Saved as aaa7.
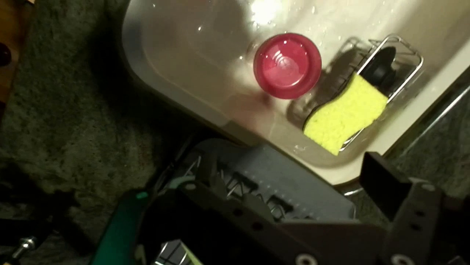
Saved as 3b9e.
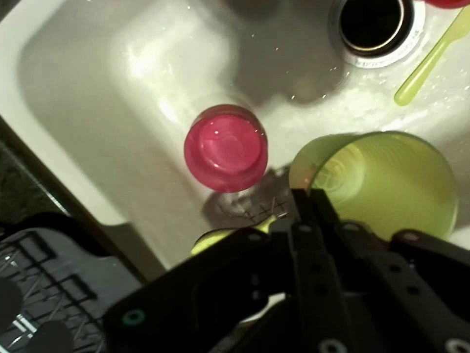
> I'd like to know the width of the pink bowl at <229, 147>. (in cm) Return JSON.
{"value_cm": 12.4}
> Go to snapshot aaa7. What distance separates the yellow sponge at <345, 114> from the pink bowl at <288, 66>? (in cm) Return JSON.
{"value_cm": 17.8}
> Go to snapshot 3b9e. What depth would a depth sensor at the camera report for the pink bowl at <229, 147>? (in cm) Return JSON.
{"value_cm": 54.4}
